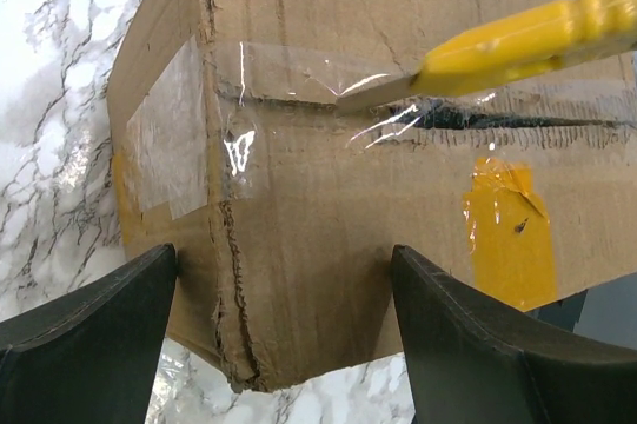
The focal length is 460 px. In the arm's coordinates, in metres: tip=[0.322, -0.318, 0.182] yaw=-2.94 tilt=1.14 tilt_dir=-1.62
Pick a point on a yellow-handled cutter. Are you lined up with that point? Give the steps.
Yellow-handled cutter: at (623, 15)
Going straight down, the gripper lands at: (281, 255)
Error right in the picture ≈ 0.003 m
Error up in the picture ≈ 0.028 m
Picture right, in the arm's axes = (cos(yaw), sin(yaw)) = (cos(-2.94), sin(-2.94)) = (-0.980, -0.200)
Picture up, in the arm's axes = (-sin(yaw), cos(yaw)) = (0.200, -0.980)
Move = error right × picture right + error up × picture up = 0.003 × (-0.980, -0.200) + 0.028 × (0.200, -0.980) = (0.003, -0.028) m
Target = tip + move = (0.322, -0.318) + (0.003, -0.028) = (0.325, -0.346) m
Distance to move = √(0.003² + (-0.028)²) = 0.028 m
Lined up (within 0.02 m)? 0.028 ≥ 0.02, so no
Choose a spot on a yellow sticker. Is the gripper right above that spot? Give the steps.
Yellow sticker: at (505, 214)
Going straight down, the gripper lands at: (281, 255)
Error right in the picture ≈ 0.092 m
Error up in the picture ≈ 0.019 m
Picture right, in the arm's axes = (cos(yaw), sin(yaw)) = (cos(-2.94), sin(-2.94)) = (-0.980, -0.200)
Picture up, in the arm's axes = (-sin(yaw), cos(yaw)) = (0.200, -0.980)
Move = error right × picture right + error up × picture up = 0.092 × (-0.980, -0.200) + 0.019 × (0.200, -0.980) = (-0.086, -0.037) m
Target = tip + move = (0.322, -0.318) + (-0.086, -0.037) = (0.236, -0.355) m
Distance to move = √((-0.086)² + (-0.037)²) = 0.094 m
Lined up (within 0.02 m)? 0.094 ≥ 0.02, so no
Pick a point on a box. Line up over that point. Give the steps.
Box: at (522, 185)
Going straight down, the gripper lands at: (281, 255)
Error right in the picture ≈ 0.102 m
Error up in the picture ≈ 0.031 m
Picture right, in the arm's axes = (cos(yaw), sin(yaw)) = (cos(-2.94), sin(-2.94)) = (-0.980, -0.200)
Picture up, in the arm's axes = (-sin(yaw), cos(yaw)) = (0.200, -0.980)
Move = error right × picture right + error up × picture up = 0.102 × (-0.980, -0.200) + 0.031 × (0.200, -0.980) = (-0.094, -0.051) m
Target = tip + move = (0.322, -0.318) + (-0.094, -0.051) = (0.228, -0.369) m
Distance to move = √((-0.094)² + (-0.051)²) = 0.107 m
Lined up before moving (within 0.02 m)? 0.107 ≥ 0.02, so no
